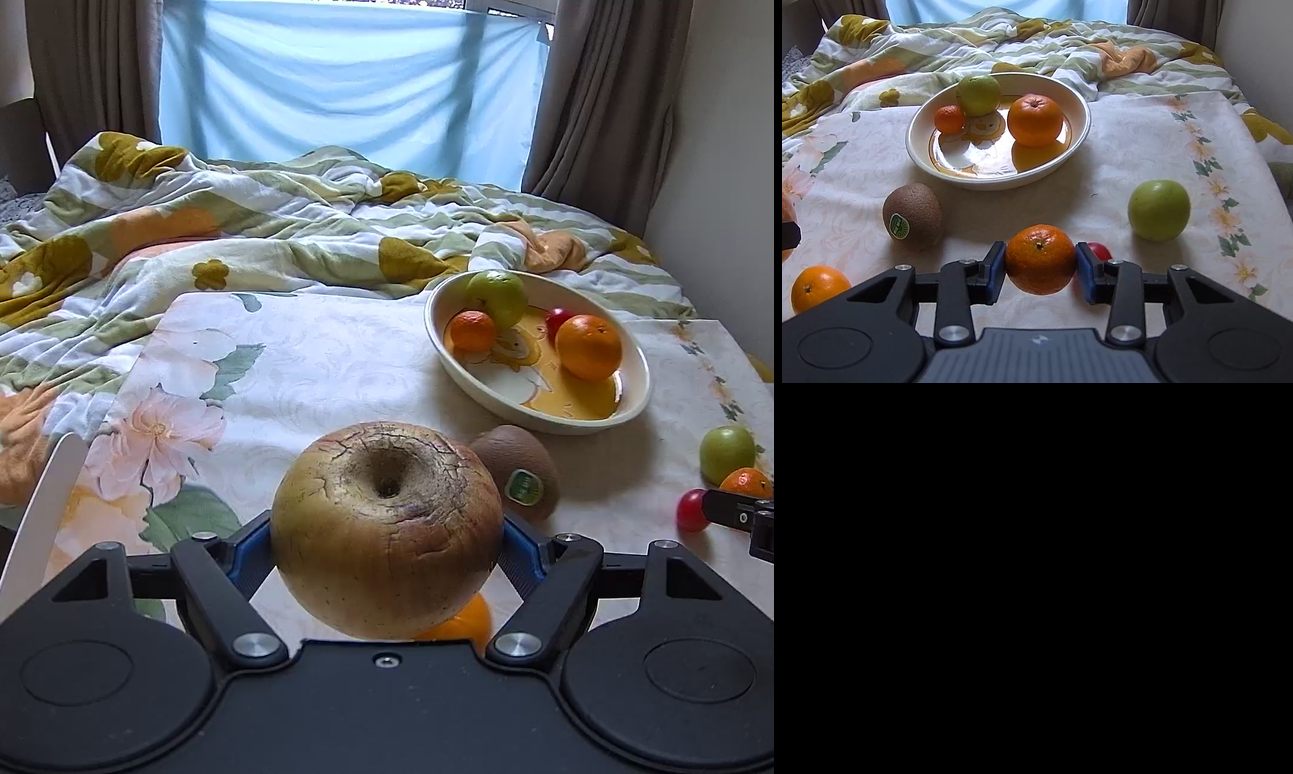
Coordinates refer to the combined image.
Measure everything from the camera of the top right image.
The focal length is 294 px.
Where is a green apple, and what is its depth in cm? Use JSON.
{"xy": [978, 93], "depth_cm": 32.0}
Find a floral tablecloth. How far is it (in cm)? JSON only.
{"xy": [1133, 142], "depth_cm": 31.5}
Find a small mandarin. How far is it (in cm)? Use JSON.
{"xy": [1041, 259], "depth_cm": 11.6}
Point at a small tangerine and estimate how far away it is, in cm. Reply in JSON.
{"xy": [949, 119], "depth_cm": 30.9}
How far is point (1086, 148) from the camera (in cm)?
31.0
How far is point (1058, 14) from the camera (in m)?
1.34
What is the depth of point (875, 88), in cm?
73.1
